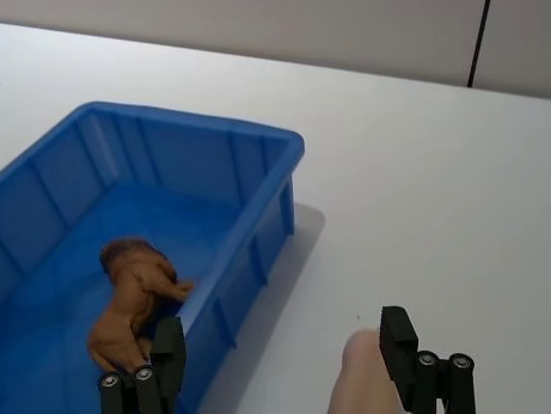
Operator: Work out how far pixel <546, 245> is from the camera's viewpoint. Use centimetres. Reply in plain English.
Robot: From the lens, pixel <546, 245> is about 31.0 centimetres away.
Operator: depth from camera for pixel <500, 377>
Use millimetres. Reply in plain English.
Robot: The camera sees pixel <500, 377> at a depth of 248 millimetres.
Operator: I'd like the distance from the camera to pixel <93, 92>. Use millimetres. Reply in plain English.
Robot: From where the picture was taken, pixel <93, 92> is about 514 millimetres away.
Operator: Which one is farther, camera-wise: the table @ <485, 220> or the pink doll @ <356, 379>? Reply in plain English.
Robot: Of the table @ <485, 220> and the pink doll @ <356, 379>, the more distant from the viewpoint is the table.
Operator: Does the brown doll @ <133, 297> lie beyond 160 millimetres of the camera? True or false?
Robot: True.
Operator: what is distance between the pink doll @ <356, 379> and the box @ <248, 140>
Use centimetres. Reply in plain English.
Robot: The real-world distance between the pink doll @ <356, 379> and the box @ <248, 140> is approximately 16.9 centimetres.
